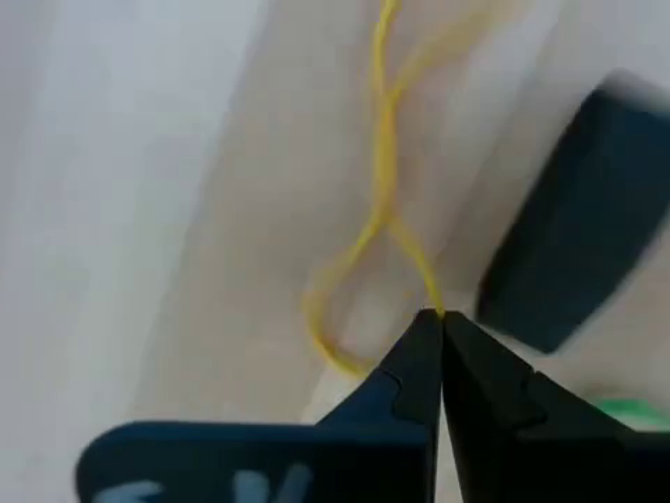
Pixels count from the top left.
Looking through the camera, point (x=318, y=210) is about 111mm away.
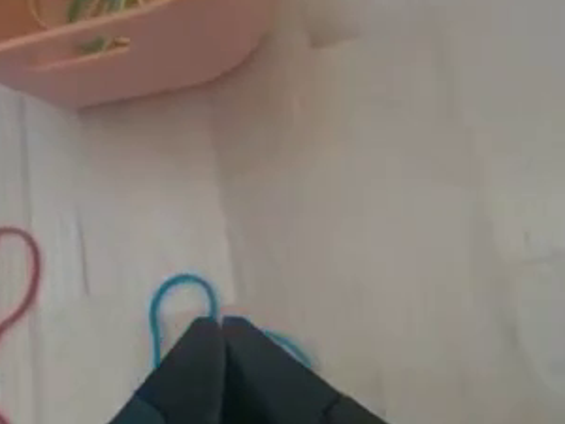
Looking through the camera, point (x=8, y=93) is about 296mm away.
